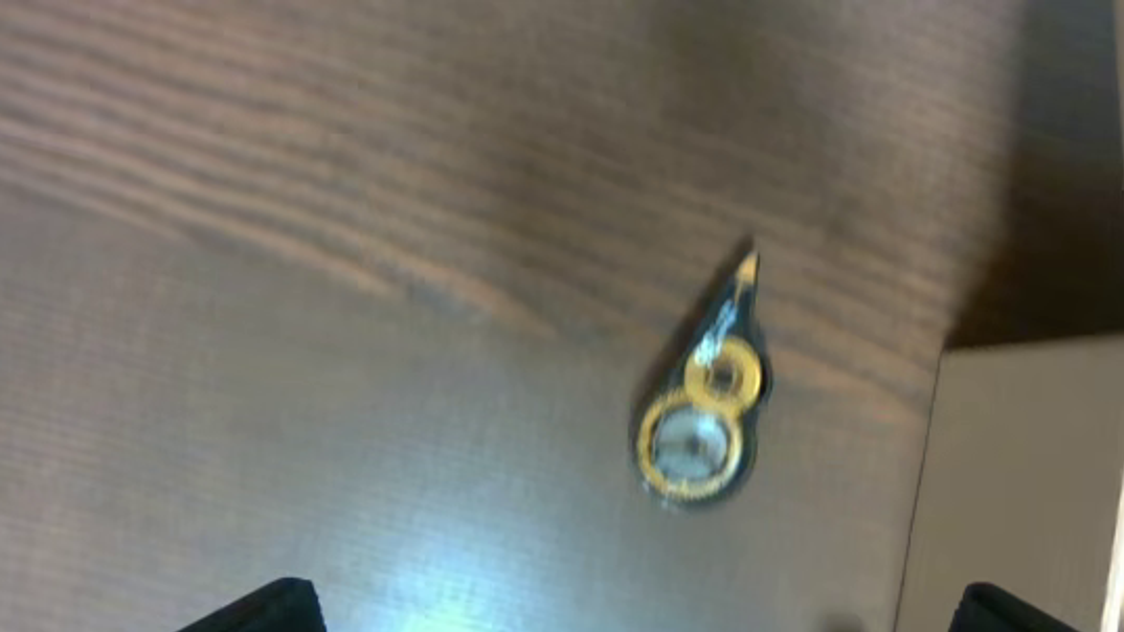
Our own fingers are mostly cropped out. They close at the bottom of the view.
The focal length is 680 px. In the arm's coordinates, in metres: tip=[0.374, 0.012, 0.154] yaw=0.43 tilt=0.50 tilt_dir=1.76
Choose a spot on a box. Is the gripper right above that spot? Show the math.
Box: at (1047, 407)
Going straight down, the gripper lands at: (573, 476)
Offset right in the picture ≈ 0.144 m
Offset up in the picture ≈ 0.029 m
Picture right, in the arm's axes = (cos(yaw), sin(yaw)) = (cos(0.43), sin(0.43)) = (0.909, 0.417)
Picture up, in the arm's axes = (-sin(yaw), cos(yaw)) = (-0.417, 0.909)
Move = offset right * picture right + offset up * picture up = 0.144 * (0.909, 0.417) + 0.029 * (-0.417, 0.909) = (0.119, 0.086) m
Target = tip + move = (0.374, 0.012) + (0.119, 0.086) = (0.493, 0.098) m
Length of the move = sqrt(0.119^2 + 0.086^2) = 0.147 m
Lined up (within 0.02 m)? 0.147 >= 0.02, so no
